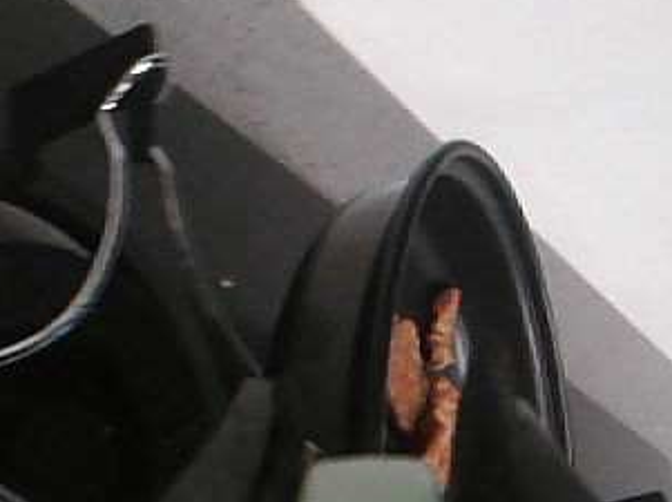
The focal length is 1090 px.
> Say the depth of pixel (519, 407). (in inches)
Estimated at 4.4 inches.
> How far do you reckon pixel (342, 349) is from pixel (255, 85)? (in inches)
Around 10.5 inches, point to point.
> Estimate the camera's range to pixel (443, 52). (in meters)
The depth is 0.537 meters.
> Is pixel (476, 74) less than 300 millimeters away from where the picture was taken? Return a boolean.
false
